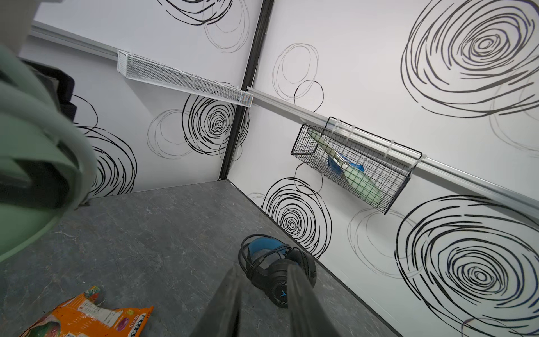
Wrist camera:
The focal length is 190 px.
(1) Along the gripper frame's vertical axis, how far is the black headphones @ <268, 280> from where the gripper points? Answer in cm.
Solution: 33.9 down
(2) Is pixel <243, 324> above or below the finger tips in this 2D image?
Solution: below
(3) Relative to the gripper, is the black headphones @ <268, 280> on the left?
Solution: no
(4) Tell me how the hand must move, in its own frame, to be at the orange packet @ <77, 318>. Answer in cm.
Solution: 27.9 to the left, then 23.2 down, then 9.8 forward
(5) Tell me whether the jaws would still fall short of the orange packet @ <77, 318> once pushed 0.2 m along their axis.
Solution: no
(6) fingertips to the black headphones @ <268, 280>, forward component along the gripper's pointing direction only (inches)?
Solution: 8.9
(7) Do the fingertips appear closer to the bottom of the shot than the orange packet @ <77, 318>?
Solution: no
